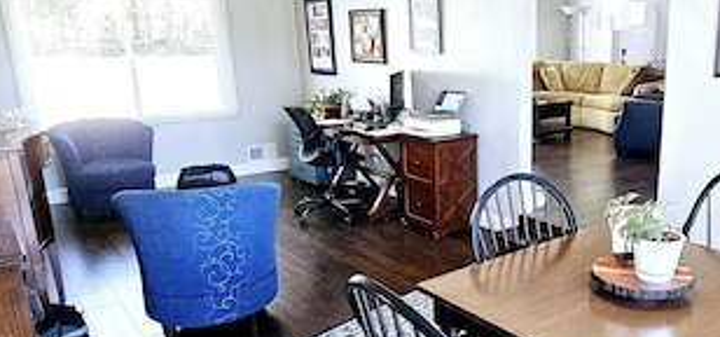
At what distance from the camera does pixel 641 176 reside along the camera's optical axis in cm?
583

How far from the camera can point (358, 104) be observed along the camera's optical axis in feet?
20.1

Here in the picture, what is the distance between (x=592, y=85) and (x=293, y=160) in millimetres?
4798

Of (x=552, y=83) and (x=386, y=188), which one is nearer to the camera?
(x=386, y=188)

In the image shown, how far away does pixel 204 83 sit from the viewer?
22.9 feet

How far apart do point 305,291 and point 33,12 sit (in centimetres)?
396

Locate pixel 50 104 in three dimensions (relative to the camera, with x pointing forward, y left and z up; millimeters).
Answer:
(6315, 2695, 563)

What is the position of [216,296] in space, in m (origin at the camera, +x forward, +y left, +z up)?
(3.17, 0.66, -0.62)

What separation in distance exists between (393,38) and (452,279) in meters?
3.89

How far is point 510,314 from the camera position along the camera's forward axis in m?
1.69

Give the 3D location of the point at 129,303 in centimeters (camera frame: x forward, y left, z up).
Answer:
(391, 128, -78)

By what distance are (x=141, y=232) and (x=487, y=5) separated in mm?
2730

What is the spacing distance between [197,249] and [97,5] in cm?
414

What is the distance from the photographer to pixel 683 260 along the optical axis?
1.99 metres

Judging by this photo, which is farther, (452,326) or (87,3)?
(87,3)

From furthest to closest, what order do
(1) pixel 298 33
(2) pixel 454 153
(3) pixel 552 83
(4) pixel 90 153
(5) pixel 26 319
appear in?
(3) pixel 552 83 → (1) pixel 298 33 → (4) pixel 90 153 → (2) pixel 454 153 → (5) pixel 26 319

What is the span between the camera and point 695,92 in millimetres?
3019

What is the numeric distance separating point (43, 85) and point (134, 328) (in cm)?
350

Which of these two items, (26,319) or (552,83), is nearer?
(26,319)

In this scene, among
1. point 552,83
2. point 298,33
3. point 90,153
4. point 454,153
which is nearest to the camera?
point 454,153

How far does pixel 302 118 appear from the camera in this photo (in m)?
5.47

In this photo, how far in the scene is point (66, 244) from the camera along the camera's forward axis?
5175 mm

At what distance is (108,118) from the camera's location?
6397 mm
